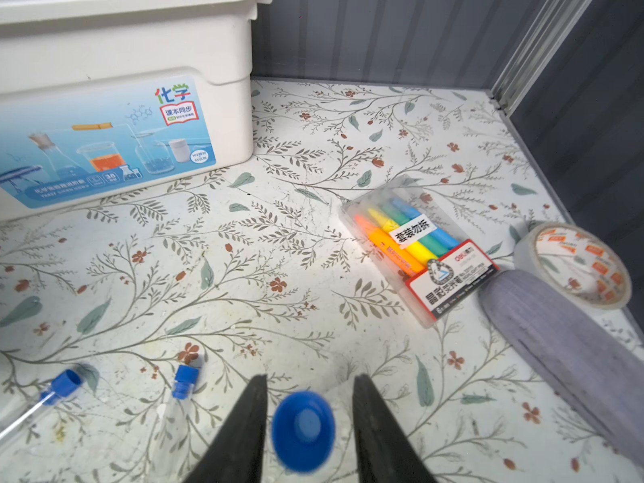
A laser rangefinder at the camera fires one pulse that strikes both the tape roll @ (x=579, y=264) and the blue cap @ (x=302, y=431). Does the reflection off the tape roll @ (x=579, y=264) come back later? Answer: yes
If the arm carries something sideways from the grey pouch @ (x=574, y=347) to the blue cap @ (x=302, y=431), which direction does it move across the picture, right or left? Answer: left
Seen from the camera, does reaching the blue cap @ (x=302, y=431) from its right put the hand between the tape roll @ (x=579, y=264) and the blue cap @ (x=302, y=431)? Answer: yes
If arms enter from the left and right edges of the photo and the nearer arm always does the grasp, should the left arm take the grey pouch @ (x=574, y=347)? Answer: no
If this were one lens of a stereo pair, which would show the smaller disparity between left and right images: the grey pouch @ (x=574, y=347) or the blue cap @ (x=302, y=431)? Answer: the grey pouch
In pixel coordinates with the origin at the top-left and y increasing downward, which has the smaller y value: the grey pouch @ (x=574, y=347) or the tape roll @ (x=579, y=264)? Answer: the tape roll
